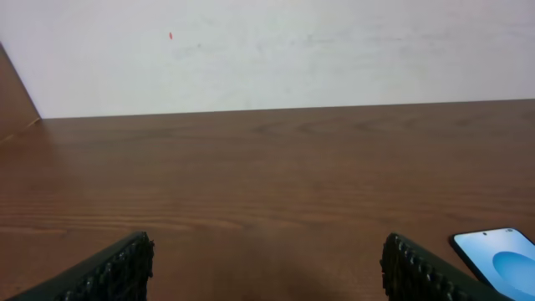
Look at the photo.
distance camera to the phone near [495, 251] = 0.27 m.
wrist-cam vertical offset from the gripper axis to the phone near [495, 251] = 0.14 m down.
the phone near [495, 251] left or right of hand = Right.
